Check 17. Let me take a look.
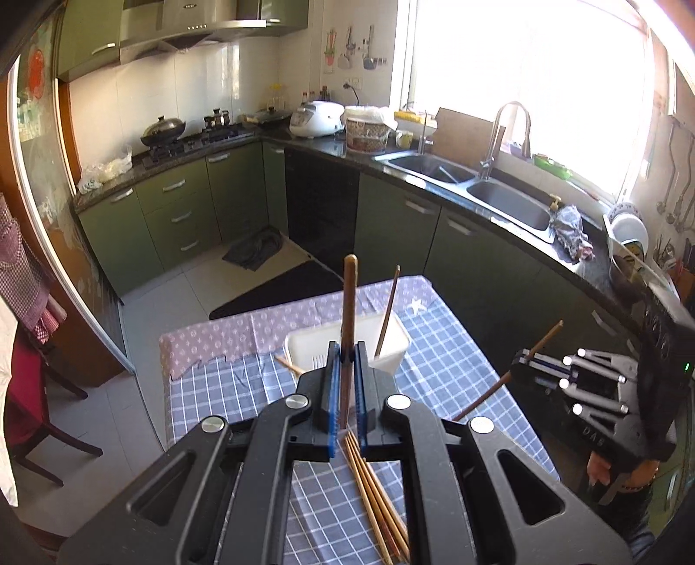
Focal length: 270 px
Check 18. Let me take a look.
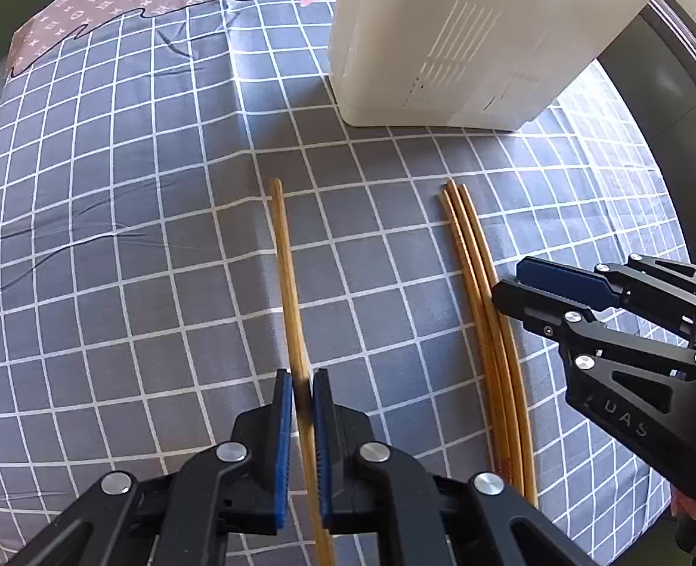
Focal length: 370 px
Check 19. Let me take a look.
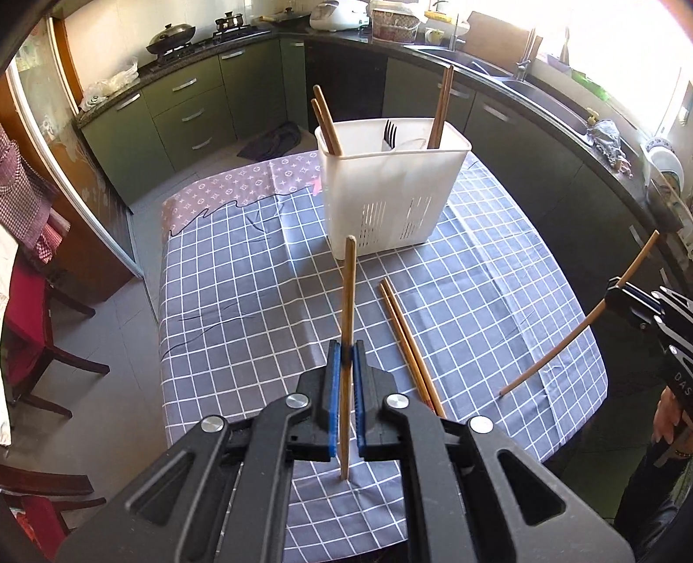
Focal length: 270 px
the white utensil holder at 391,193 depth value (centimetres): 24.9
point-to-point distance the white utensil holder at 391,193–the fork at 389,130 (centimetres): 6.8
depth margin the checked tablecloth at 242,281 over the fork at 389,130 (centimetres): 8.2
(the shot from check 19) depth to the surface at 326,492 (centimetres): 20.5
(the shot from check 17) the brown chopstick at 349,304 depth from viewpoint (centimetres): 11.8
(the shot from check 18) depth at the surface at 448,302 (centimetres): 18.0
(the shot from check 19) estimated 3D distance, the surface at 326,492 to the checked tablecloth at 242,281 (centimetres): 26.2
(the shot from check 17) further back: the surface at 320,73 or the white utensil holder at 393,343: surface at 320,73
